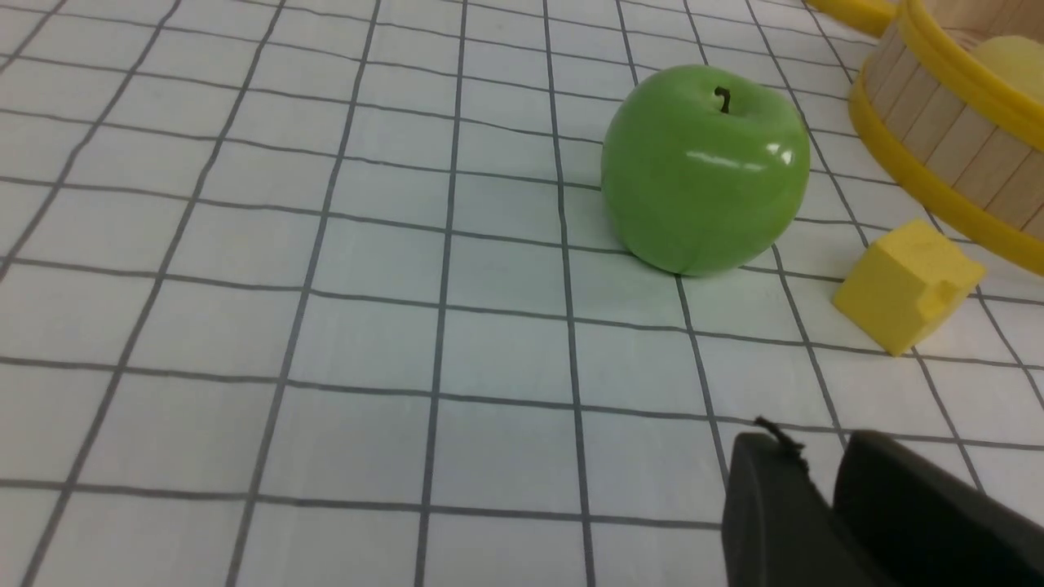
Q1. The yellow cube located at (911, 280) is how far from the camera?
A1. ~280 mm

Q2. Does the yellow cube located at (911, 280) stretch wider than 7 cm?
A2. no

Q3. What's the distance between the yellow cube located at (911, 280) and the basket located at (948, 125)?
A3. ~124 mm

